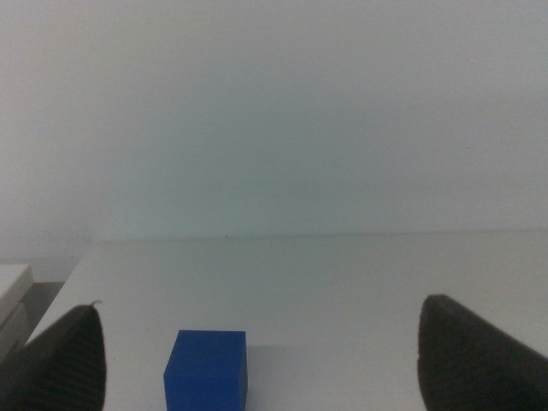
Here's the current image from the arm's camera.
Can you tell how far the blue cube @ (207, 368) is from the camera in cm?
About 33.4cm.
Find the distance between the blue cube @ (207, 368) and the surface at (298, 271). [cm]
About 24.4cm.
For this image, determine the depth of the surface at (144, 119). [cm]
About 58.2cm.
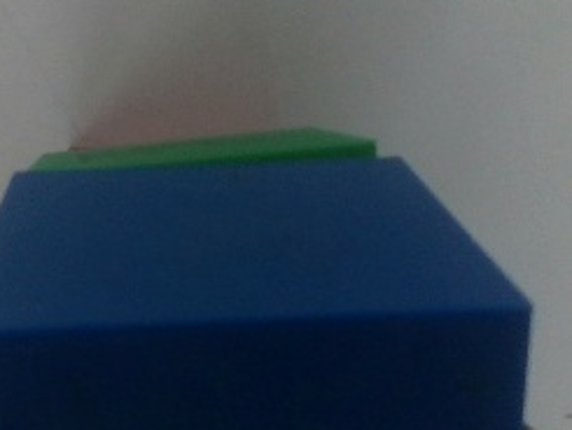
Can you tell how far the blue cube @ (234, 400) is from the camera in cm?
About 10.3cm.
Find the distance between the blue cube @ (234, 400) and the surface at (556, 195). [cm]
About 16.7cm.
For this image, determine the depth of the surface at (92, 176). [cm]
About 17.9cm.
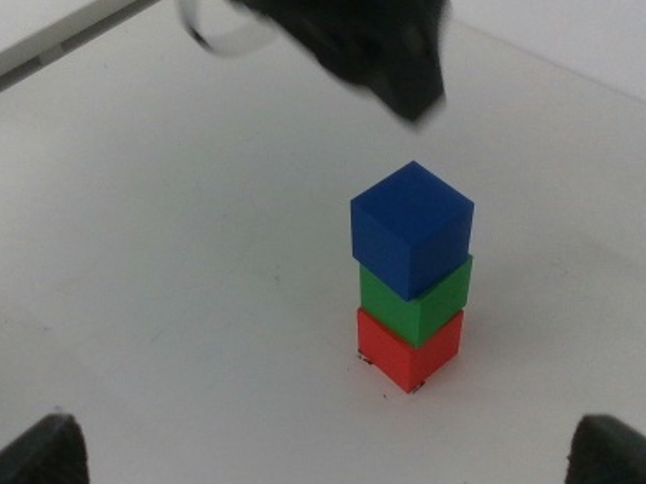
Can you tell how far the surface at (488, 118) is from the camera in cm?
About 70.3cm.
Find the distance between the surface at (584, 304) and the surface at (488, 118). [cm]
About 20.5cm.
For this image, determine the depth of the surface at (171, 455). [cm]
About 51.3cm.
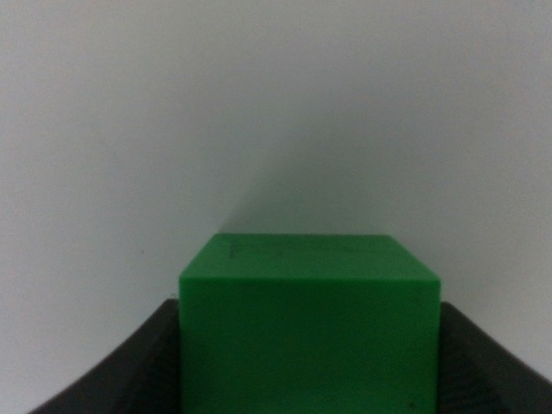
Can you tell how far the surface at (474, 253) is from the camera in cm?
About 14.7cm.
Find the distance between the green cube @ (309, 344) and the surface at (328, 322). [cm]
About 0.6cm.
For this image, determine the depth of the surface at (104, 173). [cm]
About 14.7cm.
